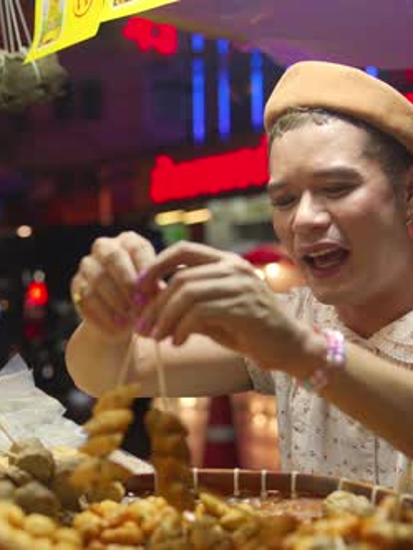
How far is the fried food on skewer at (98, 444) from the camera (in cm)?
130.5
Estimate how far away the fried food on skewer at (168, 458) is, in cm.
139.6
